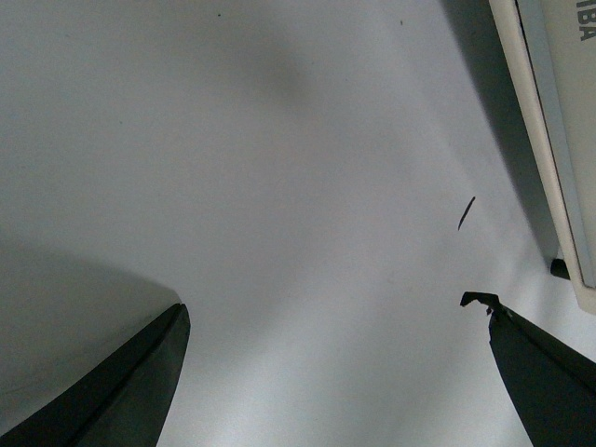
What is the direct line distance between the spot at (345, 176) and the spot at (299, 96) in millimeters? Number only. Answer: 33
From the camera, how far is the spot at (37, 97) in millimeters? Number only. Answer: 73
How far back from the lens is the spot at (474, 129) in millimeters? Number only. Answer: 190
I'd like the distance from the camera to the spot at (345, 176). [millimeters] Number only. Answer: 132
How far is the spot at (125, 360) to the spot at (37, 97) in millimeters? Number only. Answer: 55
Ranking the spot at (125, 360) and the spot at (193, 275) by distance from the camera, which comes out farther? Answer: spot at (193, 275)
